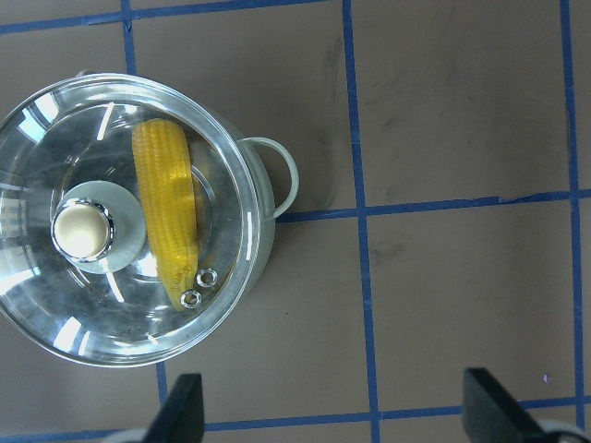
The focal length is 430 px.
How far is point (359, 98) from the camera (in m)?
0.471
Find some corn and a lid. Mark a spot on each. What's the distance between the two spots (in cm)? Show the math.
Corn: pixel (167, 208), depth: about 38.9 cm
Lid: pixel (65, 315), depth: about 37.6 cm
Offset across the image: about 12.9 cm
Depth offset = 38.9 - 37.6 = 1.3 cm
Total distance = sqrt(offset across the image^2 + depth offset^2) = sqrt(12.9^2 + 1.3^2) = 13.0 cm
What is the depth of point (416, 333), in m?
0.488
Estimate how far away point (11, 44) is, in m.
0.475
